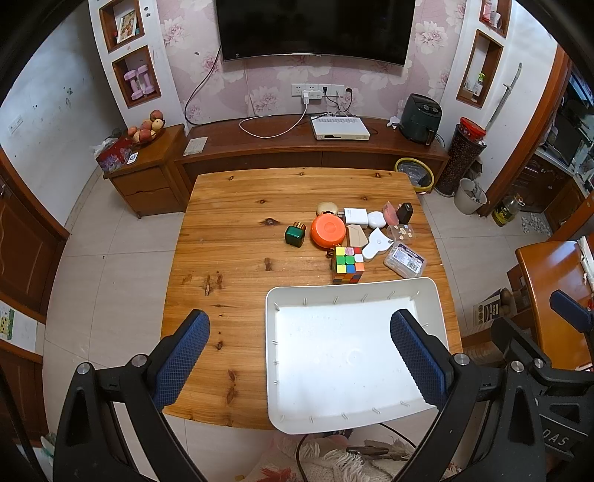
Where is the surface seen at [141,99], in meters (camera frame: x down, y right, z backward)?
(-0.950, -0.999, -0.958)

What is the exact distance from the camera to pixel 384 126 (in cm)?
129.7

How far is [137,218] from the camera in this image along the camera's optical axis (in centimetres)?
135.1

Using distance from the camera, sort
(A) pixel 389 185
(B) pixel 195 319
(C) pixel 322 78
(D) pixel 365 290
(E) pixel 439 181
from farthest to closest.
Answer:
(E) pixel 439 181 > (C) pixel 322 78 > (A) pixel 389 185 > (D) pixel 365 290 > (B) pixel 195 319

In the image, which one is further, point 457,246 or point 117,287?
point 457,246

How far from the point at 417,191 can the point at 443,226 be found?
41.6cm

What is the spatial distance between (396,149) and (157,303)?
1.62 metres

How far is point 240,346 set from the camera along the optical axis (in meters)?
0.39

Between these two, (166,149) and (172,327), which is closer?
(172,327)

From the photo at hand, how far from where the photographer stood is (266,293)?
1.464ft

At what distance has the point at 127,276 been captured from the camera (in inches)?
44.34

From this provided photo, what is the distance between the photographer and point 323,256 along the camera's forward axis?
49.0 cm

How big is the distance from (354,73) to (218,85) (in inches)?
33.19

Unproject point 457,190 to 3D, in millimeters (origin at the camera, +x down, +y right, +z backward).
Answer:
(-441, 1209, -1382)

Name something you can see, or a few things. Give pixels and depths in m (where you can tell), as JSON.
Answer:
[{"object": "wooden table", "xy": [238, 237], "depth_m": 0.511}, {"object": "clear labelled case", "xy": [405, 258]}, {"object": "green box", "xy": [295, 235], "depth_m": 0.473}, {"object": "white tray", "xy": [438, 308], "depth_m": 0.348}, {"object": "white tape measure", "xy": [376, 245], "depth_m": 0.484}, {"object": "orange round lid", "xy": [327, 231], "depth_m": 0.474}]

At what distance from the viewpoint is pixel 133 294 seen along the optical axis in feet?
3.51

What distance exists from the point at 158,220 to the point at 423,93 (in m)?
2.03

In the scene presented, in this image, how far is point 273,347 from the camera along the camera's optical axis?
373 mm
